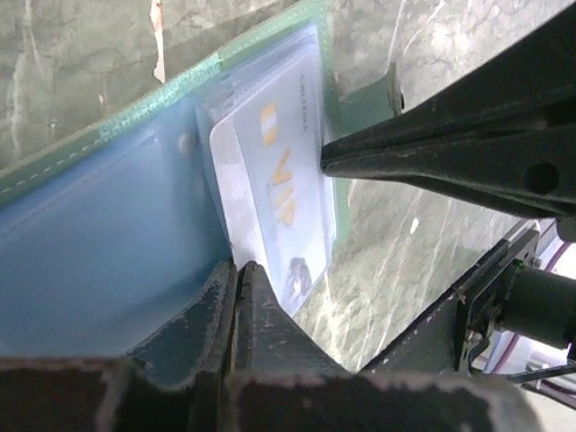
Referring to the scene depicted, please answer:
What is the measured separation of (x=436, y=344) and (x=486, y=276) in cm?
9.0

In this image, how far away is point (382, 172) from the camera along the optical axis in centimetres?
16.3

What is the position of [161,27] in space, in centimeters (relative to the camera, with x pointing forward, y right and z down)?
(12.8, -3.3, -4.9)

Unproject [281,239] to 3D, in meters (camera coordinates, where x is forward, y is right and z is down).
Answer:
(0.168, -0.003, 0.008)

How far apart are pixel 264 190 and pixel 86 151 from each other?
5.7 centimetres

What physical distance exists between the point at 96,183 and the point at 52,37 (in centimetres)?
3.4

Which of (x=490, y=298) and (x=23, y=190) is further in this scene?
(x=490, y=298)

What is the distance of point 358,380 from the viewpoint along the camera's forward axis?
1.33 inches

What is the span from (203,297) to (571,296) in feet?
1.33

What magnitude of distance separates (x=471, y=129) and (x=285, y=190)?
60mm

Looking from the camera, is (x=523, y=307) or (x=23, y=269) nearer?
(x=23, y=269)

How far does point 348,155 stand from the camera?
6.79 inches

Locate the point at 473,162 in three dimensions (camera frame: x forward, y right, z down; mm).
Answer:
(137, 50, -14)

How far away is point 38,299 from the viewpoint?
11.1 centimetres

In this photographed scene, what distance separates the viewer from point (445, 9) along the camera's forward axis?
10.08 inches

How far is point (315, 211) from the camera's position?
0.614 ft

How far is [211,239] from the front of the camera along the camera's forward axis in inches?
5.87

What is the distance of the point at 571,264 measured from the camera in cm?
64.5

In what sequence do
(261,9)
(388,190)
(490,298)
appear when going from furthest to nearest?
(490,298) > (388,190) > (261,9)

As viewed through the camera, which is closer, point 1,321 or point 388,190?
point 1,321

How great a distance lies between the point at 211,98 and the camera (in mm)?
138

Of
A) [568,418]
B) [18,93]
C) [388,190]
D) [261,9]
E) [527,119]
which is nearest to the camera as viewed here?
[18,93]

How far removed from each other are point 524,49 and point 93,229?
113 millimetres
